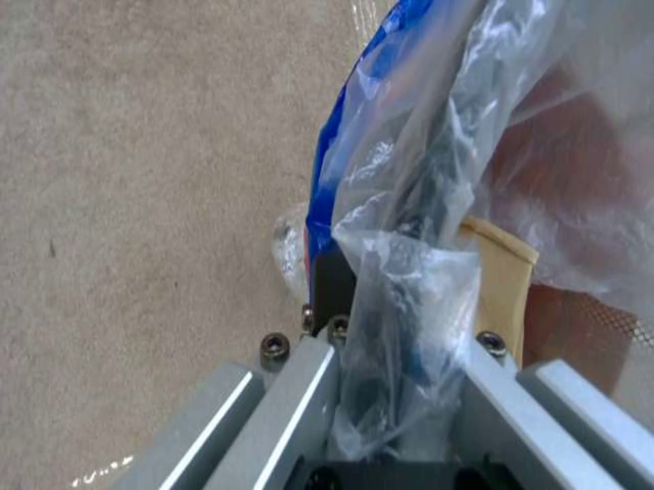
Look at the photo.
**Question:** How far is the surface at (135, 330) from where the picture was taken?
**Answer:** From the lens, the surface at (135, 330) is about 376 millimetres away.

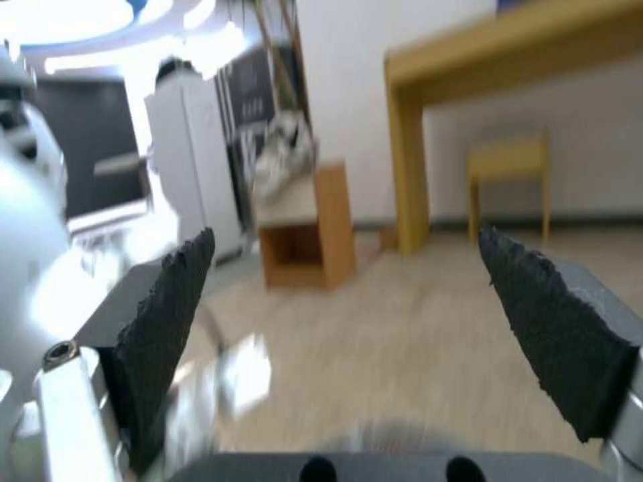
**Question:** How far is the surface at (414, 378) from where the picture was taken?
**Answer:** From the lens, the surface at (414, 378) is about 902 millimetres away.

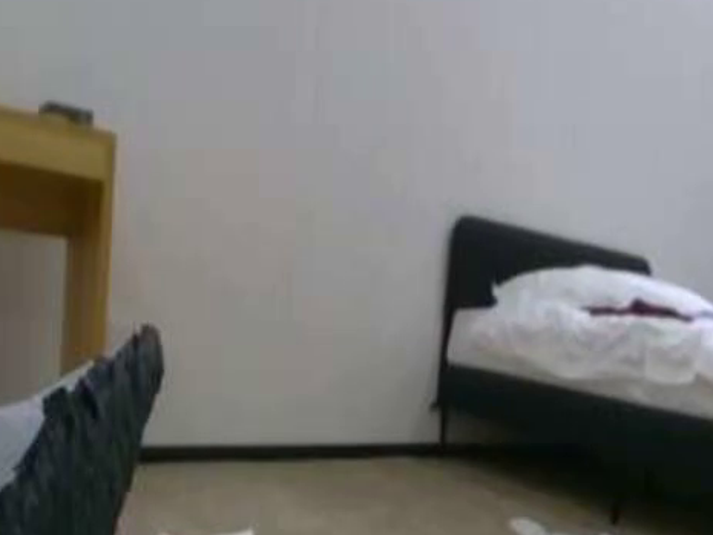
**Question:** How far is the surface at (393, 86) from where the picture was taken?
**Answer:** From the lens, the surface at (393, 86) is about 3152 millimetres away.

